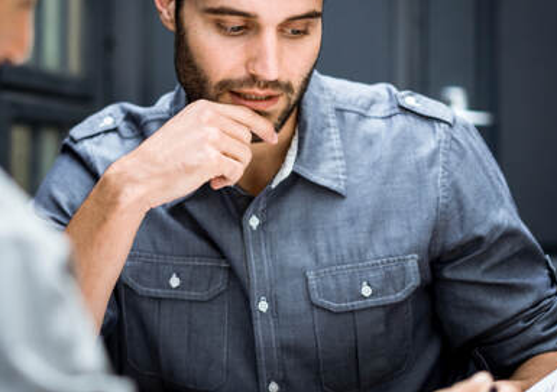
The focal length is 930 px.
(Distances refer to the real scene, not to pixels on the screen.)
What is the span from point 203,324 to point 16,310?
0.89 metres

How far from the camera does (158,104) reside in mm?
1585

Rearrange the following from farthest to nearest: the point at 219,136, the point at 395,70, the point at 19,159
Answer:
the point at 395,70, the point at 19,159, the point at 219,136

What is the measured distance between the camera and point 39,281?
1.59ft

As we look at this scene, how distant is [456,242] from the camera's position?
1351 mm

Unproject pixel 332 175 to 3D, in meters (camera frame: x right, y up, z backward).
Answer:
(0.08, 0.03, -1.40)

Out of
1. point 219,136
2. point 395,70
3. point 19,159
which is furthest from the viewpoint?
point 395,70

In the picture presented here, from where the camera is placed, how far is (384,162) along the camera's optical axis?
142 centimetres

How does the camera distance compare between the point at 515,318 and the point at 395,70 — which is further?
the point at 395,70

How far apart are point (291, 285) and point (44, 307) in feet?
2.85

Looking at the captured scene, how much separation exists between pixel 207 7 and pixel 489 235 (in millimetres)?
537

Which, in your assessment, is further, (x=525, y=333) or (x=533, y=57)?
(x=533, y=57)

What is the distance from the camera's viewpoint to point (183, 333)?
1364 mm

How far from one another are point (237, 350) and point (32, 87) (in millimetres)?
1196

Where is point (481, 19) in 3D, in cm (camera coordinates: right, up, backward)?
(58, 50, -267)

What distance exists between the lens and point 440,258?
4.51 ft

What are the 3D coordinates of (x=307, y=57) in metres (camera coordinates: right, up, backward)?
(0.04, 0.21, -1.41)

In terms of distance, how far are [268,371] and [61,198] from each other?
16.4 inches

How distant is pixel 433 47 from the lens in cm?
268

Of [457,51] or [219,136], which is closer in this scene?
[219,136]

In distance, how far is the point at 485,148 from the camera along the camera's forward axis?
4.85 ft

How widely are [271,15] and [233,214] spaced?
302 mm

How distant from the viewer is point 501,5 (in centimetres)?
261
